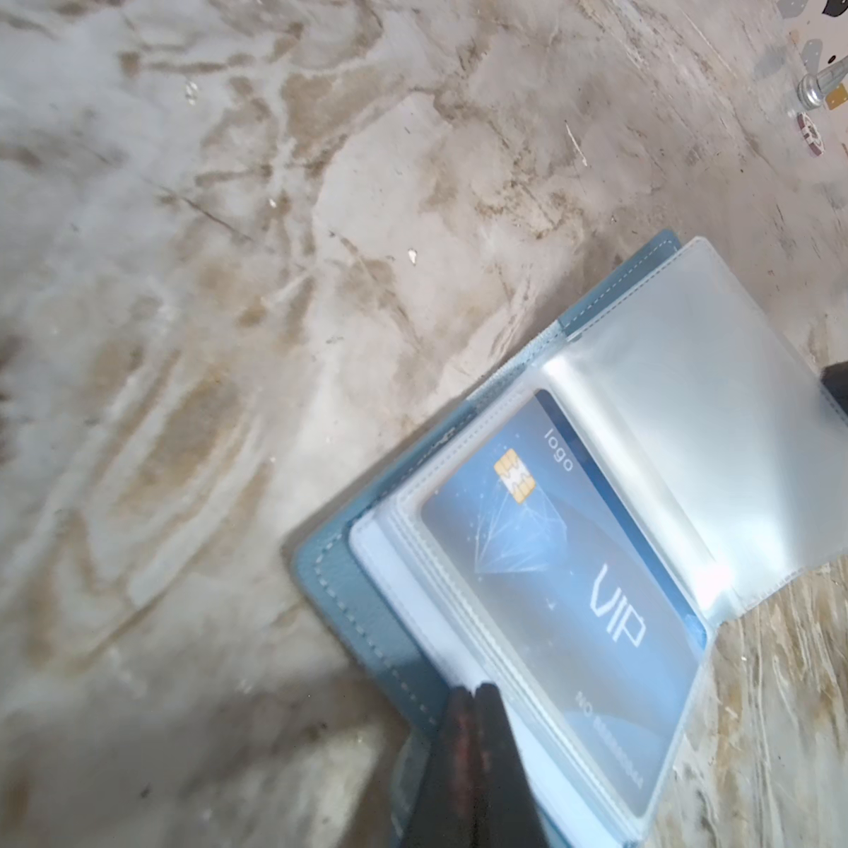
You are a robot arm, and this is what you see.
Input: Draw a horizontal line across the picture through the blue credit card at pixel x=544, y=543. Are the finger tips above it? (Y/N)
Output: N.
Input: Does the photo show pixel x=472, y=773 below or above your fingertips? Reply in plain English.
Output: In the photo, pixel x=472, y=773 is below the fingertips.
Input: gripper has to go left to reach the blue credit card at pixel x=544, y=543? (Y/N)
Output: N
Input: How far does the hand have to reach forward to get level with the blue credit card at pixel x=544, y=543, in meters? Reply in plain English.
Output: The remaining forward travel before the fingers are even with the blue credit card at pixel x=544, y=543 is 0.028m.
